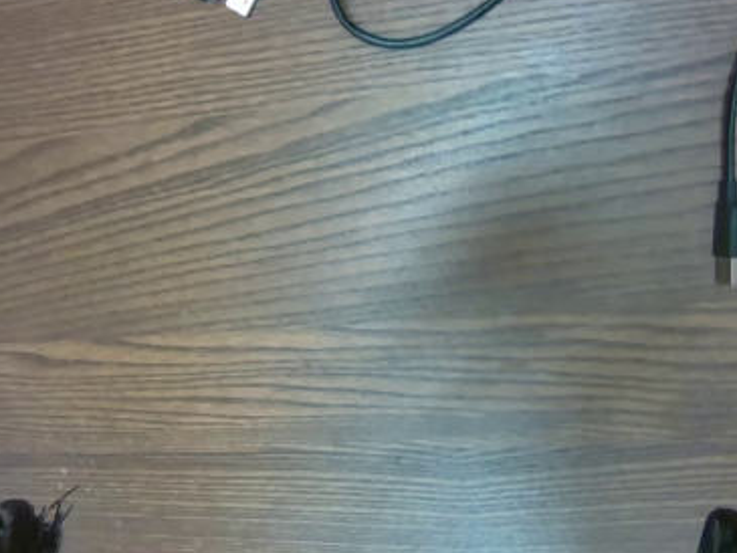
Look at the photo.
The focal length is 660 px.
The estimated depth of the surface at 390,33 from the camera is 33.5 centimeters.
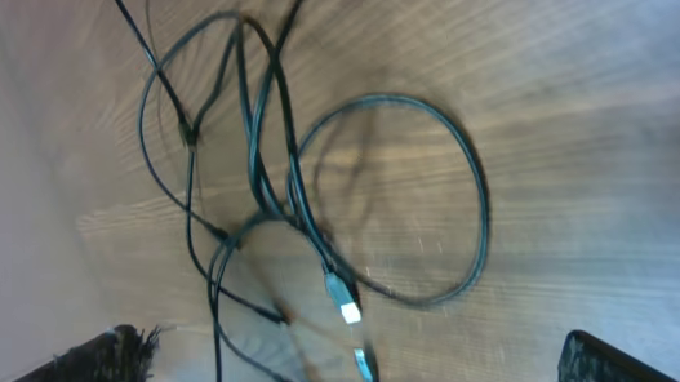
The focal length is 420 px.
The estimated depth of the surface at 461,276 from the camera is 23.5 centimeters.
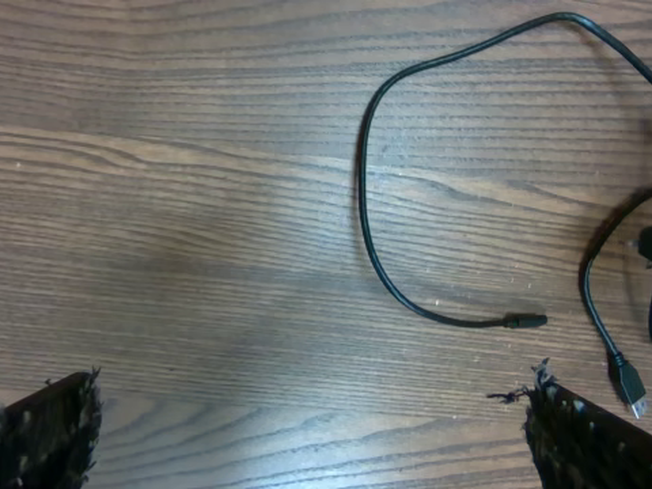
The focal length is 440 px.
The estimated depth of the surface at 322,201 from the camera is 28.1 centimeters.
